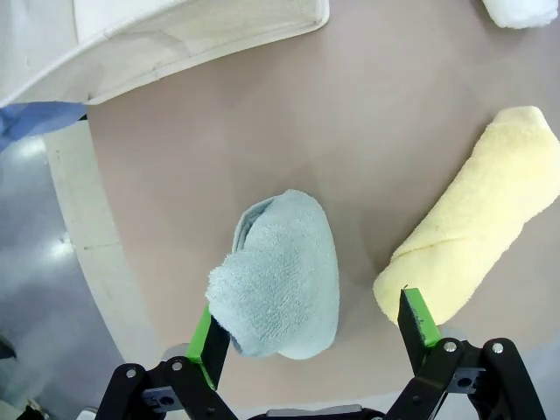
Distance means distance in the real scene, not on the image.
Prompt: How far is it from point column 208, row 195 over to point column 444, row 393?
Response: 27.9 cm

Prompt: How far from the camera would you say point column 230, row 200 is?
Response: 31.4 cm

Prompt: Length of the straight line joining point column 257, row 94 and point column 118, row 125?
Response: 15.4 cm

